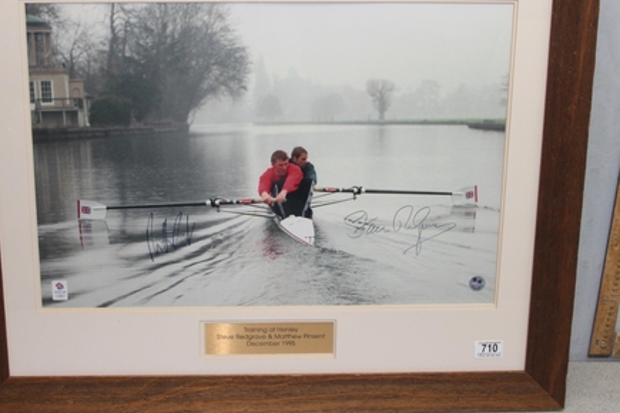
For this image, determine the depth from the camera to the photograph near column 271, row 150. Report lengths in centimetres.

102.9 cm, roughly.

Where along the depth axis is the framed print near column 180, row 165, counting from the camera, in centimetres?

Somewhere near 102.8 cm.

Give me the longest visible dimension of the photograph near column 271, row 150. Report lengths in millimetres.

667 mm.

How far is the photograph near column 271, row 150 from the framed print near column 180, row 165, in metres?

Approximately 0.133 m.

